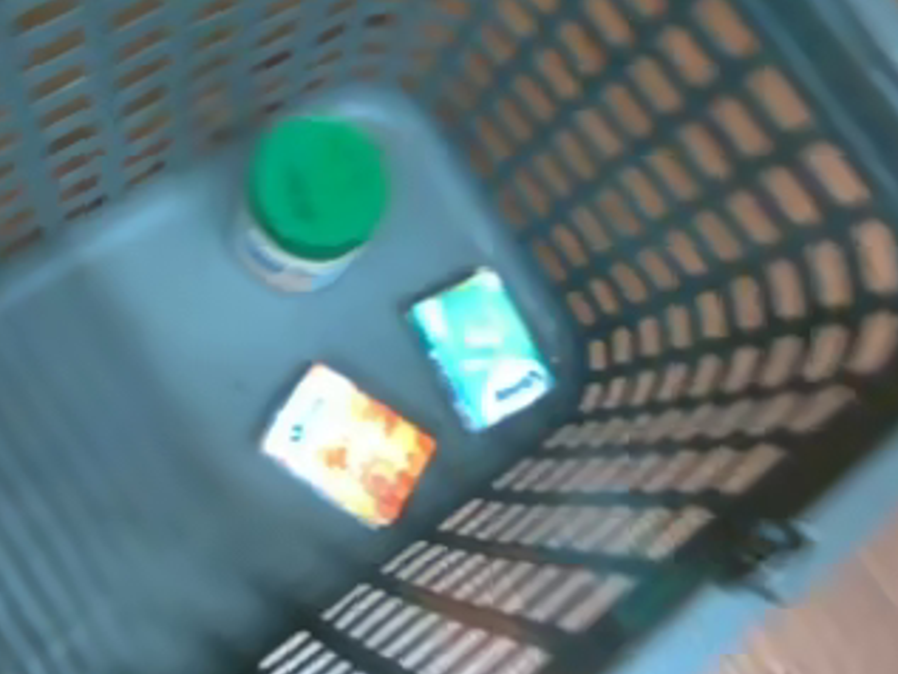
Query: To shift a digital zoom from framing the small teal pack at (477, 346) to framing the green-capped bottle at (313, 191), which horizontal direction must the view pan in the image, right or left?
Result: left
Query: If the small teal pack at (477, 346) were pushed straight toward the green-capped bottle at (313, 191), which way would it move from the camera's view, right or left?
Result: left
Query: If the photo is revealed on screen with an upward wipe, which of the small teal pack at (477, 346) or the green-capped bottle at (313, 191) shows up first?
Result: the small teal pack
